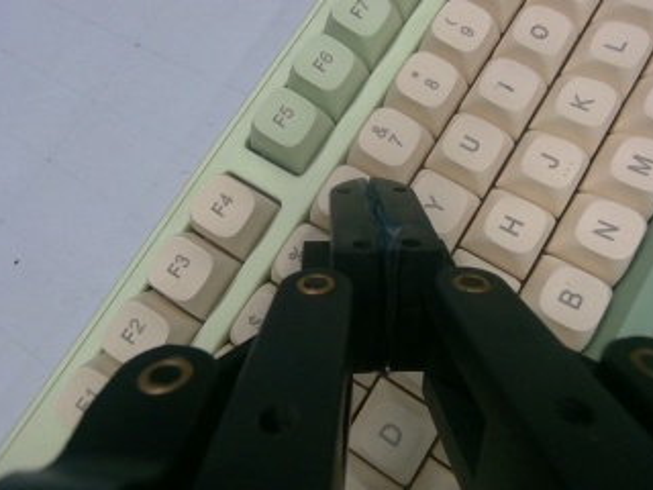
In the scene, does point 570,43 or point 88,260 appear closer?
point 570,43

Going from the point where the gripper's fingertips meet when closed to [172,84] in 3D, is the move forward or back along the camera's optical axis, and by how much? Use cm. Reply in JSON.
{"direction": "forward", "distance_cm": 7.2}

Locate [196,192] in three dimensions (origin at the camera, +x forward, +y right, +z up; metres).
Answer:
(0.125, -0.036, 0.015)

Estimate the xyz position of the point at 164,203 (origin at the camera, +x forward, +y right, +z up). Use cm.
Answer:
(16.5, -5.9, 1.5)

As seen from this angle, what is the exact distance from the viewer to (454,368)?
2.97 inches

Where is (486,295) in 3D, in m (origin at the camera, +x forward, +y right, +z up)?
(0.074, 0.027, -0.008)

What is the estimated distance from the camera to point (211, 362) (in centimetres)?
6.5

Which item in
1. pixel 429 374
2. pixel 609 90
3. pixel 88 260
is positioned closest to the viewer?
pixel 429 374

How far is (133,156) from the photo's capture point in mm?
174

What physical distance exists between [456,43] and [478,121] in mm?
23

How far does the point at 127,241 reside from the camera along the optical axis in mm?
164

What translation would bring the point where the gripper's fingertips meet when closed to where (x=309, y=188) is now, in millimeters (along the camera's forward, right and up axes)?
(13, -14, 11)

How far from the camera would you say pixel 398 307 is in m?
0.09

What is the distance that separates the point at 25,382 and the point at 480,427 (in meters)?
0.16

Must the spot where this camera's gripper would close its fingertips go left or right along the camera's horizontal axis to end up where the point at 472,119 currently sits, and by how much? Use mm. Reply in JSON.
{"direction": "right", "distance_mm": 28}

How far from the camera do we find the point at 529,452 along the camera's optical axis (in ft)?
0.16

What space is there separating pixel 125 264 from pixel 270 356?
4.70 inches

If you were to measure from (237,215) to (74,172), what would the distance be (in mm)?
102

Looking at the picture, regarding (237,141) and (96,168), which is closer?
(237,141)

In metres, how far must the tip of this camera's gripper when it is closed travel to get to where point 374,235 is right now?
0.02

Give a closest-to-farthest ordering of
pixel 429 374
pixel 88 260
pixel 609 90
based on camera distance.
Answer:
pixel 429 374, pixel 609 90, pixel 88 260

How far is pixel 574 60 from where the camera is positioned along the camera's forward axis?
0.378 feet

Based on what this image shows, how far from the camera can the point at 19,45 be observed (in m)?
0.20

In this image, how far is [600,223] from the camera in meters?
0.10

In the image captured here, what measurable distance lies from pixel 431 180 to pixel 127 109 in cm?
13.3

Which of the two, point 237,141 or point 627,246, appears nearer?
point 627,246
